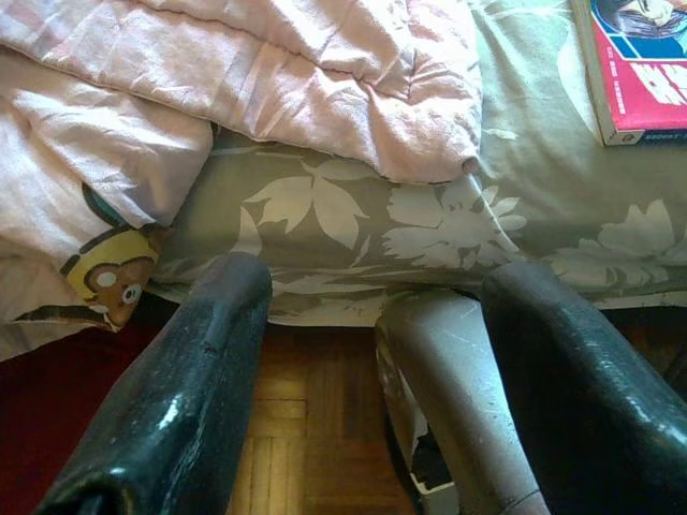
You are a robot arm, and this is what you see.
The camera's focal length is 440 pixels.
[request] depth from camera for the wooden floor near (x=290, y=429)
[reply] 622 mm
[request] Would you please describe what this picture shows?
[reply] Two dark gripper fingers reach toward the edge of a bed with a green floral sheet, a pale pink cover with a cartoon character on it and a thick book, above a wooden parquet floor where a grey curved object can also be seen.
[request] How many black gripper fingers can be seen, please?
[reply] There are two black gripper fingers.
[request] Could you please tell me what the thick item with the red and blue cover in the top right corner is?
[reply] A book
